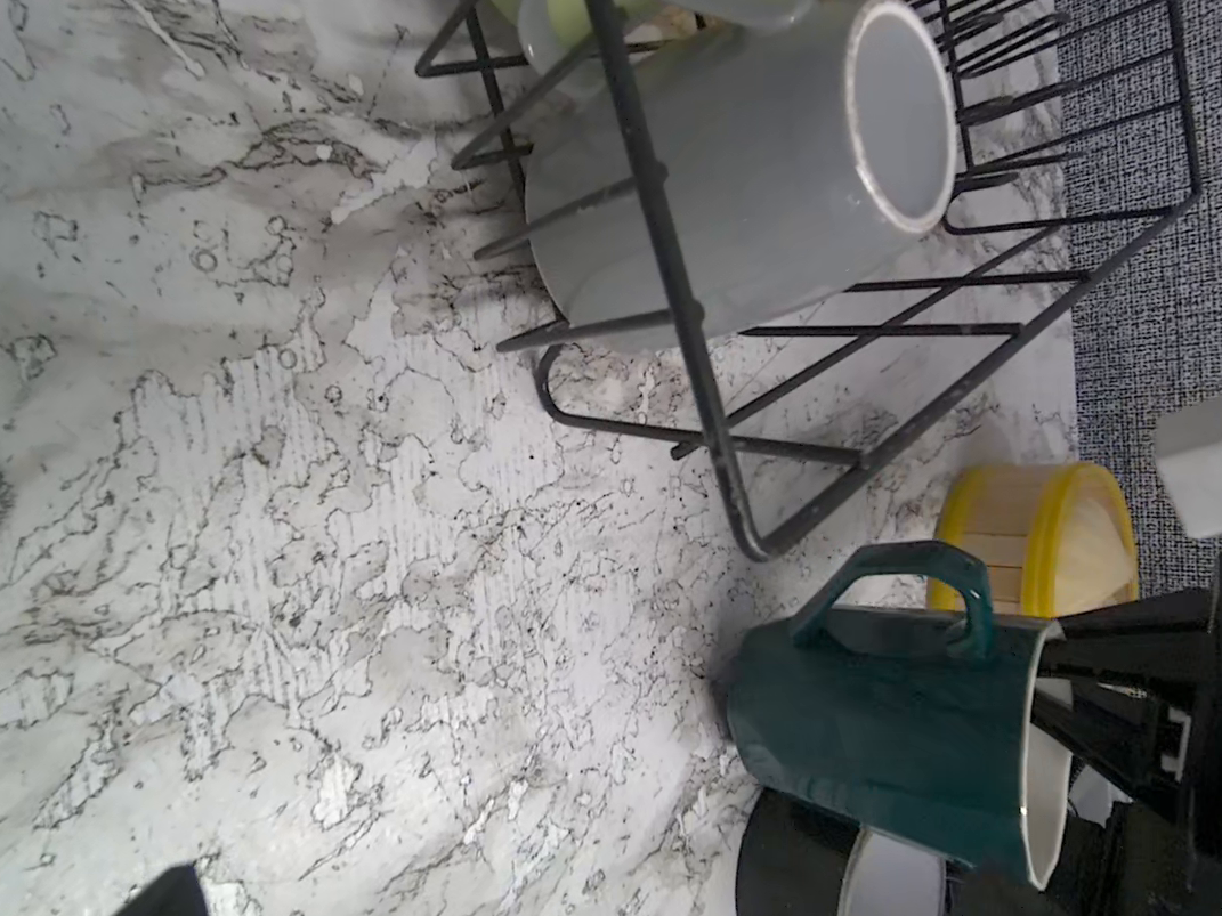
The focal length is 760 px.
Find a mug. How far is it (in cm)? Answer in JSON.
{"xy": [875, 700], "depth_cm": 27.6}
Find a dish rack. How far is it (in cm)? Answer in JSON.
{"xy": [1050, 11], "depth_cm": 60.1}
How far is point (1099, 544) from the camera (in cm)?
43.0
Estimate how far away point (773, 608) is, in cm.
35.9
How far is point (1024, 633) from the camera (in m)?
0.255
